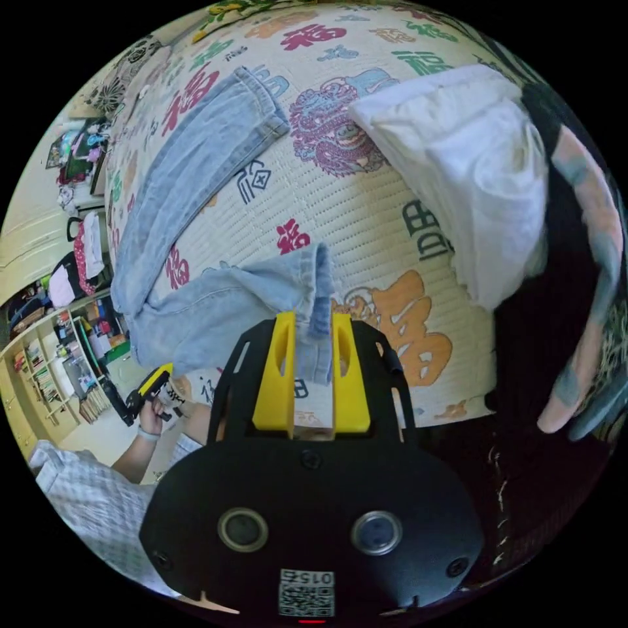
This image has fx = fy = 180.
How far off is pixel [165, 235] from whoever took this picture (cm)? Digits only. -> 31
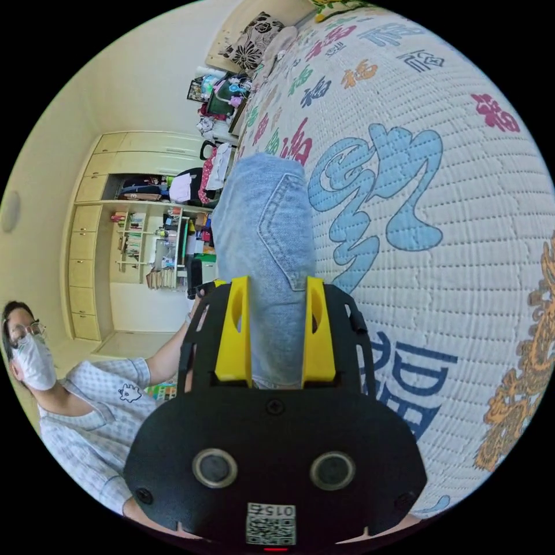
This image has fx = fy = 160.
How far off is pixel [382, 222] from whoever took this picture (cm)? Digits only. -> 11
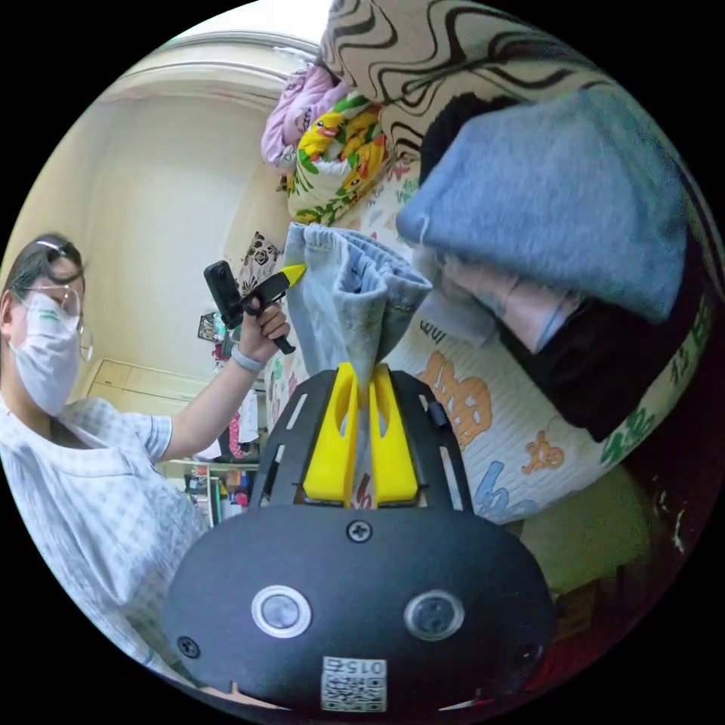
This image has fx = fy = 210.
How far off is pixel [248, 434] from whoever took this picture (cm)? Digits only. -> 164
